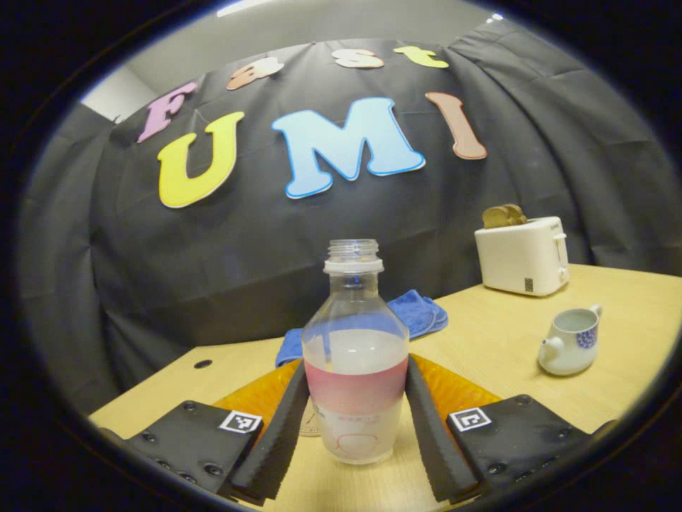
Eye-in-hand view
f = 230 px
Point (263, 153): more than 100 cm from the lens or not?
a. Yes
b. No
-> b.
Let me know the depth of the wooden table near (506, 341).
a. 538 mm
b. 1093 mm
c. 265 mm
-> c.
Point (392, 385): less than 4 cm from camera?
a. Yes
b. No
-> b.
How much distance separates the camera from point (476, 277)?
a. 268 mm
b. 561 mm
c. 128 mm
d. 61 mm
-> b.
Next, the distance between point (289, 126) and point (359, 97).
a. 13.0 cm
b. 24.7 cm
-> b.
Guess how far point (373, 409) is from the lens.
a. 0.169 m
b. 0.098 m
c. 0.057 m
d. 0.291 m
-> b.
